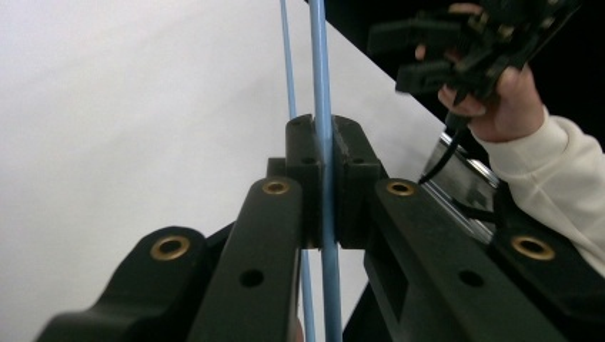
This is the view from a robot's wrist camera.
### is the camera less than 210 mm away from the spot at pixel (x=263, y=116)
No

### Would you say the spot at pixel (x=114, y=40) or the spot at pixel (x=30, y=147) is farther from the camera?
The spot at pixel (x=114, y=40)

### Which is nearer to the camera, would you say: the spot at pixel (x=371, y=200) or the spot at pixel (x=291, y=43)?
The spot at pixel (x=371, y=200)

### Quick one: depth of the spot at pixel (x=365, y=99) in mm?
Roughly 464 mm

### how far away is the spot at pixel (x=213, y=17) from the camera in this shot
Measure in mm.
Roughly 412 mm

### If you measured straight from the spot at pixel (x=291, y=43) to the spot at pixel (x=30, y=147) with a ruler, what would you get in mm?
Roughly 337 mm

